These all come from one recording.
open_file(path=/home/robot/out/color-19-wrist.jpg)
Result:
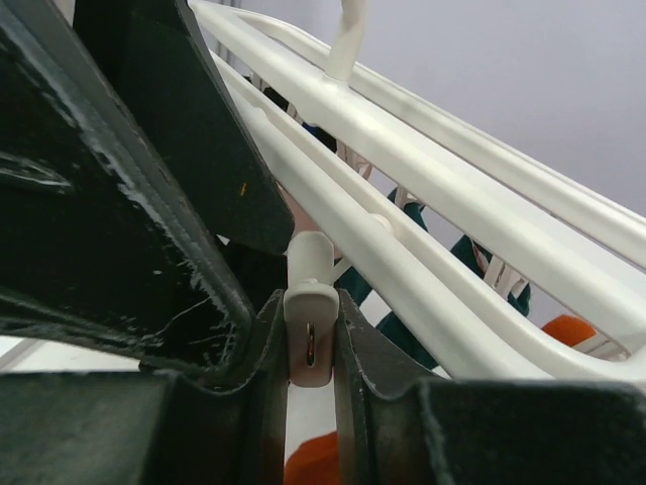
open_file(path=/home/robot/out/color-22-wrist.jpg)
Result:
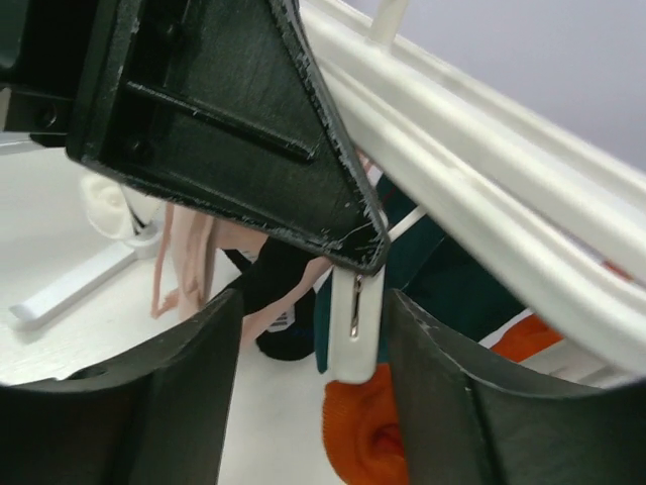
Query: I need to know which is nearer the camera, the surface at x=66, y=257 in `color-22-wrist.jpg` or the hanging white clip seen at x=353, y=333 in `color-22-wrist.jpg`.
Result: The hanging white clip seen at x=353, y=333 in `color-22-wrist.jpg`.
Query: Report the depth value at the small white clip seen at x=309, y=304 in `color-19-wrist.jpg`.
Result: Roughly 0.110 m.
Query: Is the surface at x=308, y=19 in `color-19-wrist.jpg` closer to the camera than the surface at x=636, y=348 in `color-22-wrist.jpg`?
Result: No.
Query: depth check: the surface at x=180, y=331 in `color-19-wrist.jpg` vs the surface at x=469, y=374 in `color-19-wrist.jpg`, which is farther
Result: The surface at x=469, y=374 in `color-19-wrist.jpg`.
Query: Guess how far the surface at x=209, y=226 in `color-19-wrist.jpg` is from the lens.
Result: Roughly 0.121 m.
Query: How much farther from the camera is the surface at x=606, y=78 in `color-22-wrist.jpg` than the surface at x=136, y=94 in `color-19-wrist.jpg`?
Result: 0.246 m.
